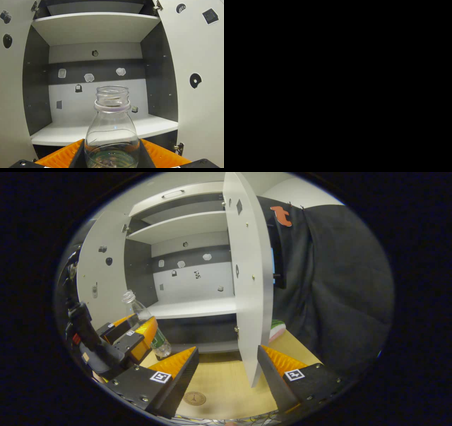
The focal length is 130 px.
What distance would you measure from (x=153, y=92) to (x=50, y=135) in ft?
1.565

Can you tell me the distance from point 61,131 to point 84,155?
32.4 cm

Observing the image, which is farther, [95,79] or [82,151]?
[95,79]

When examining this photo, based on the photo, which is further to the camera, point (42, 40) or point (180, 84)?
point (42, 40)

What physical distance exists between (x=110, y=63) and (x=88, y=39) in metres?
0.171

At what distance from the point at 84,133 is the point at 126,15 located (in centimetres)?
48.5

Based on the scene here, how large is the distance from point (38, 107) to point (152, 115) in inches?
19.97

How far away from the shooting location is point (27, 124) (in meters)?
0.284

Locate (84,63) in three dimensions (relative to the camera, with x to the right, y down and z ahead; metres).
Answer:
(-0.134, -0.117, 0.584)

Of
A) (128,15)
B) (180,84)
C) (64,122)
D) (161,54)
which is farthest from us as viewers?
(64,122)

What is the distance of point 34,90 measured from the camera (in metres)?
0.382

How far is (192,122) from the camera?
0.274 meters

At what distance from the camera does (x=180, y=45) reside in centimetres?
30.7

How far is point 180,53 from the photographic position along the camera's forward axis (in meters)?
0.312

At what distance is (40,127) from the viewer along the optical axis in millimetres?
384

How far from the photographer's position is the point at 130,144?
0.110m

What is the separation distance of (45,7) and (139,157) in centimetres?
65.2

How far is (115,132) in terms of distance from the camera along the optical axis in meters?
0.110

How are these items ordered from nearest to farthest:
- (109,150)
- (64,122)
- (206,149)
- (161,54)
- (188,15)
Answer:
1. (109,150)
2. (206,149)
3. (188,15)
4. (161,54)
5. (64,122)

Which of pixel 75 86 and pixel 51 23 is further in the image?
pixel 75 86

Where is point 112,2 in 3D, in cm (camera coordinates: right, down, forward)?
(0.2, -43.3, 45.4)

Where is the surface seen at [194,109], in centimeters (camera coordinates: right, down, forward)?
(22.1, 7.5, 26.8)

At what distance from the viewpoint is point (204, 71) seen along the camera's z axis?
0.759 ft
